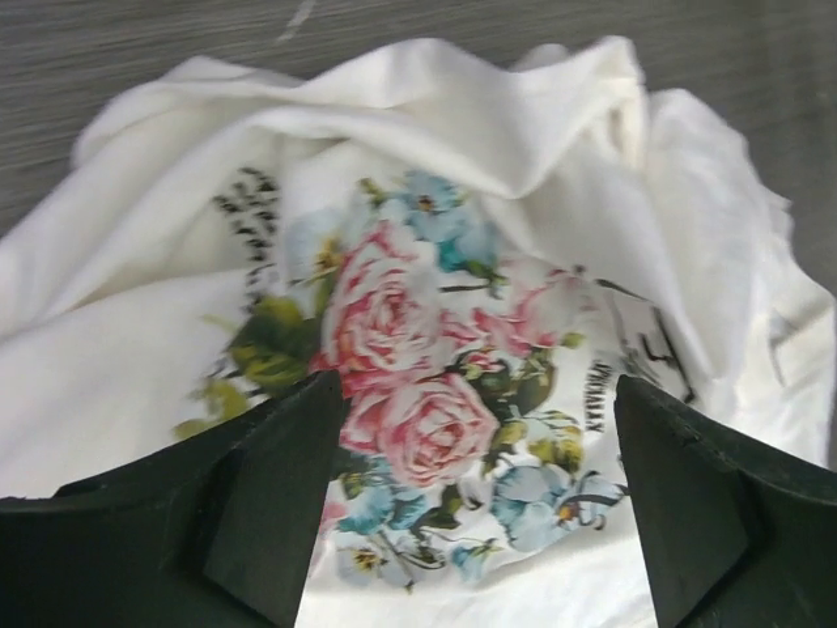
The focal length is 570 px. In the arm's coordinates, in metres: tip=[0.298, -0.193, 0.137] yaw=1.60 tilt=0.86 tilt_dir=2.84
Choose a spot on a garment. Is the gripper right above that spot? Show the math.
Garment: at (434, 223)
Where the gripper would land: (388, 339)
Gap right in the image ≈ 0.017 m
Gap up in the image ≈ 0.052 m
Image right, in the arm's axes = (cos(yaw), sin(yaw)) = (cos(1.60), sin(1.60)) = (-0.029, 1.000)
Image up, in the arm's axes = (-sin(yaw), cos(yaw)) = (-1.000, -0.029)
Move = gap right × image right + gap up × image up = 0.017 × (-0.029, 1.000) + 0.052 × (-1.000, -0.029) = (-0.052, 0.015) m
New position = tip + move = (0.298, -0.193) + (-0.052, 0.015) = (0.246, -0.178) m
Distance to move = √((-0.052)² + 0.015²) = 0.054 m
Lined up (within 0.02 m)? 0.054 ≥ 0.02, so no
